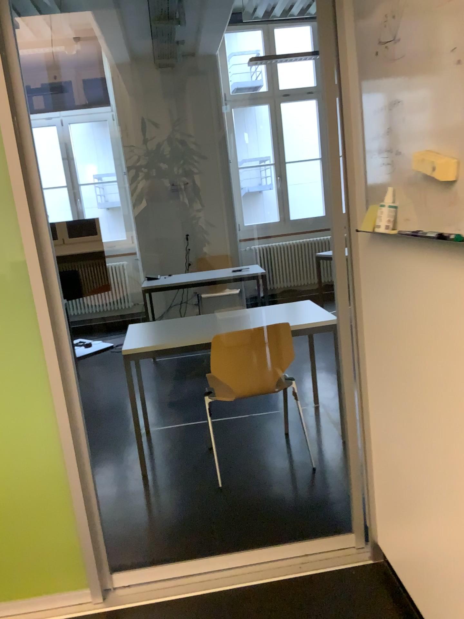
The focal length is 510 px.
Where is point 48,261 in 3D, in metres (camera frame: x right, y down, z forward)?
(-0.61, -0.14, 1.73)

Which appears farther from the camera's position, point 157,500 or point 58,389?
point 157,500

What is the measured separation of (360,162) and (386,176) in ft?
0.85

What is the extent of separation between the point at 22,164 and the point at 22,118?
0.50ft

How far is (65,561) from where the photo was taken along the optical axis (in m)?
1.92

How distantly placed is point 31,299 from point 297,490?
158cm

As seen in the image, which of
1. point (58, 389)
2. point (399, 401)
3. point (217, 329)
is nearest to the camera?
point (399, 401)

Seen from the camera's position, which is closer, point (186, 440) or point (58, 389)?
point (58, 389)

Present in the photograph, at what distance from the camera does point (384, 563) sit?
194 centimetres

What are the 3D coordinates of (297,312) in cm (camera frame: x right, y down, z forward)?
(38, 5, 291)

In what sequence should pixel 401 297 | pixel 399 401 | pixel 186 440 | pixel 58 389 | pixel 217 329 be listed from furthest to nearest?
pixel 186 440
pixel 217 329
pixel 58 389
pixel 399 401
pixel 401 297

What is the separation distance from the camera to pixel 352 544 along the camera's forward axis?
2.05 metres

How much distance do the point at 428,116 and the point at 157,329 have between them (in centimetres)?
210

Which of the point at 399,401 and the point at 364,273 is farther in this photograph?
the point at 364,273

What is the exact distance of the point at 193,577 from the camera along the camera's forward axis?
1.99 metres

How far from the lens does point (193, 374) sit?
453cm

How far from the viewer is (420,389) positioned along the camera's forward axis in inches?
56.7

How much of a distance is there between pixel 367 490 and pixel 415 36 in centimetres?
159

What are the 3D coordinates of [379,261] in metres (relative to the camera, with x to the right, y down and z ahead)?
(0.47, -0.13, 1.64)

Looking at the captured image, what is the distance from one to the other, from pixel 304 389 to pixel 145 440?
3.72ft

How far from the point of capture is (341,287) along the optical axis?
1916 millimetres

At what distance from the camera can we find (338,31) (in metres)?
1.64

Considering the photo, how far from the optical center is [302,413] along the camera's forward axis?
3375mm
